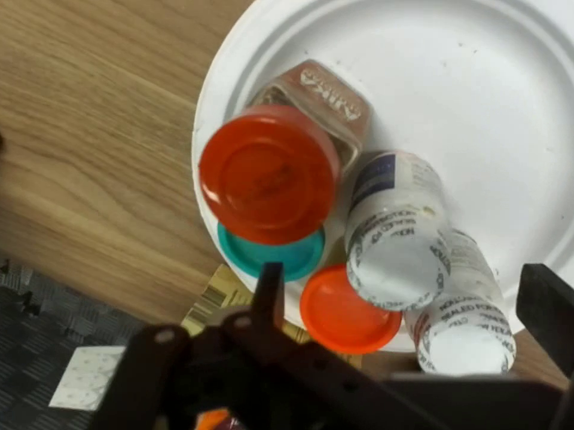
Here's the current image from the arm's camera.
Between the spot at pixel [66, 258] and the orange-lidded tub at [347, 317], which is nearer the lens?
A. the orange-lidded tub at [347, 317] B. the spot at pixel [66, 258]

A

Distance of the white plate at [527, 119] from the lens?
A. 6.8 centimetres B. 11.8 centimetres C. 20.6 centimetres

C

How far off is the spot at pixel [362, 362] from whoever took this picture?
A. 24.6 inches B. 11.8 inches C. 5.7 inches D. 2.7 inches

B

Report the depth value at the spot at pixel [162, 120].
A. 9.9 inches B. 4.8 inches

A

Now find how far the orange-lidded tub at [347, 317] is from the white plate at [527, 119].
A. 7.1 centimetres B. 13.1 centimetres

B

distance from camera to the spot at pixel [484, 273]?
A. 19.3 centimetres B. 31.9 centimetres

A

